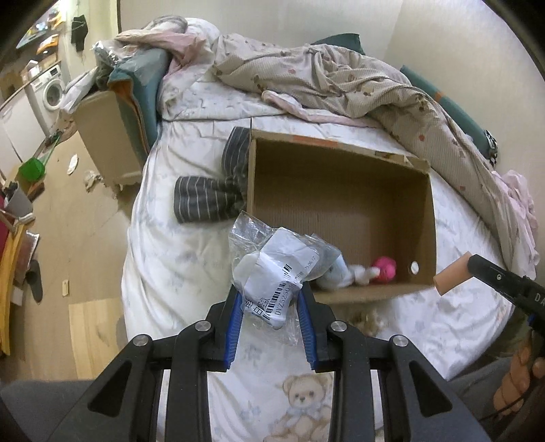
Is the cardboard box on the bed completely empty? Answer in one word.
No

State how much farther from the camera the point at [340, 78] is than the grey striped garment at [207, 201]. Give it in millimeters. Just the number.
247

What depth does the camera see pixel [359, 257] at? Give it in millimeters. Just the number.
329

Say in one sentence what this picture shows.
A black gripper holds a clear plastic package with a white label above a bed with a white patterned sheet, where an open cardboard box and a dark striped garment are lying.

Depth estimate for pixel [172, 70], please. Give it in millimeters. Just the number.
424

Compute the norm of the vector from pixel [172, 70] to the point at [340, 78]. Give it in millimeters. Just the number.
570

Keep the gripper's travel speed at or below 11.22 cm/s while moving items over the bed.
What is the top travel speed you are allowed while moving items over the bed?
11.22 cm/s

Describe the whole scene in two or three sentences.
Your gripper is holding a crinkled clear plastic package over a bed covered with a white patterned sheet, with an open cardboard box and a dark striped garment on it. Rumpled bedding is pushed towards the far side and the right edge of the bed, and another black gripper arm reaches in from the right. To the left is a light brown floor with assorted household items, and a front-loading washing machine stands in the background.

